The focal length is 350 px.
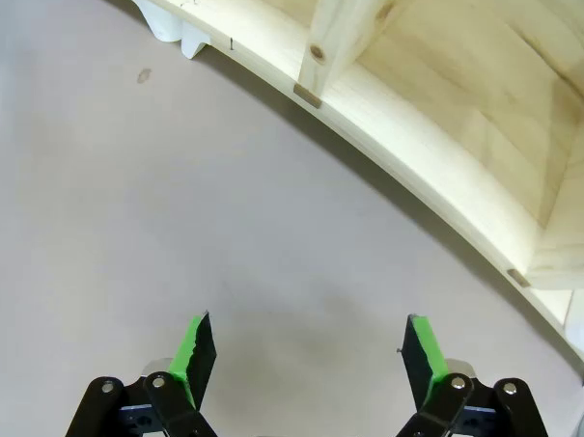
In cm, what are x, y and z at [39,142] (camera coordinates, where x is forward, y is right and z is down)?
(24.7, -22.3, -6.9)

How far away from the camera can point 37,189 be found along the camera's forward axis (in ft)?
0.79

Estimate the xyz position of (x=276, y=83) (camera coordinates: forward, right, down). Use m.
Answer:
(0.224, -0.010, -0.091)

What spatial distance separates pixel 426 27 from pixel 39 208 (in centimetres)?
34.0

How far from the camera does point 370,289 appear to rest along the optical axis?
0.26 meters

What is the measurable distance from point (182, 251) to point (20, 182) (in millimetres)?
166

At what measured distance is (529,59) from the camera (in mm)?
230

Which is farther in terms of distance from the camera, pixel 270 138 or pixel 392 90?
pixel 270 138

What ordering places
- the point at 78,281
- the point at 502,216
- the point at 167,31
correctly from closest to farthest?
the point at 502,216, the point at 78,281, the point at 167,31

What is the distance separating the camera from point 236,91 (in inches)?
10.77

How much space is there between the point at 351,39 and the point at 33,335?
311 millimetres

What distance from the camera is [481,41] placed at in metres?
0.23

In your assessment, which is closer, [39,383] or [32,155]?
[39,383]

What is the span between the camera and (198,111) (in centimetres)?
26.7

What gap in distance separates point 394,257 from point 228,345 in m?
0.14

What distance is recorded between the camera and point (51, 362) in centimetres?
21.7

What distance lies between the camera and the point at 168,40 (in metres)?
0.28

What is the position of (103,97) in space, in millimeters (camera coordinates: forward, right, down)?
(261, -163, -105)

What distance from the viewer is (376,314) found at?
0.835 feet

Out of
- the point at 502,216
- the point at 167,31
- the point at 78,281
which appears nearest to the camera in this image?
the point at 502,216

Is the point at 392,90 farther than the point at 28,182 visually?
No

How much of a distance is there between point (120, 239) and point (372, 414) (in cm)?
23.7

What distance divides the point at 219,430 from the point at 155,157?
215 millimetres
